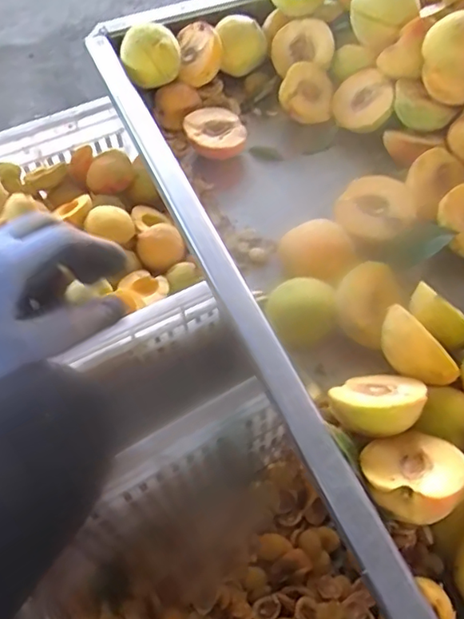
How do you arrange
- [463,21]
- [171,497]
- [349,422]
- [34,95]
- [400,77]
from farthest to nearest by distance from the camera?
[34,95], [171,497], [400,77], [463,21], [349,422]

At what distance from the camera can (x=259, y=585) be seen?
0.665m

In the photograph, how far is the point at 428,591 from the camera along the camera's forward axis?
0.947 ft

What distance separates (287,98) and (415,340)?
0.287 meters

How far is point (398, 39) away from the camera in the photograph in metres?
0.498

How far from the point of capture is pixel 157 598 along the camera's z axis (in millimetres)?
649

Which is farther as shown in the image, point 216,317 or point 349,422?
point 216,317

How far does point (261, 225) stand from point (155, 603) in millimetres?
464

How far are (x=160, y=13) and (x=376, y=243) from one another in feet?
1.112

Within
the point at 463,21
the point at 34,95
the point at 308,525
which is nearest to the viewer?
the point at 463,21

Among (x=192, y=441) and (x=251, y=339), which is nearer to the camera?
(x=251, y=339)

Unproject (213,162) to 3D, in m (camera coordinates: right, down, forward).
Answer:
(-0.018, -0.142, 0.534)

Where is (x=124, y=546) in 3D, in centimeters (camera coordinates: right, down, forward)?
(-13.0, 28.8, 67.1)

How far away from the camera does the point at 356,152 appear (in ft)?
1.708

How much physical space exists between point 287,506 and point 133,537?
204 mm

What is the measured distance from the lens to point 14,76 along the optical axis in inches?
51.54

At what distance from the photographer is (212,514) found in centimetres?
71.9

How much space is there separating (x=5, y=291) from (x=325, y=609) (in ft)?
1.842

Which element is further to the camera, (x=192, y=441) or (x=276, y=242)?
(x=192, y=441)

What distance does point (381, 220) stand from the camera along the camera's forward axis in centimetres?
45.8

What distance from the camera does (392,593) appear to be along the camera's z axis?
0.283 m

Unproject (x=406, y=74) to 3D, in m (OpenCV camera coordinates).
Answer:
(0.162, -0.218, 0.509)

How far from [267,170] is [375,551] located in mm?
355
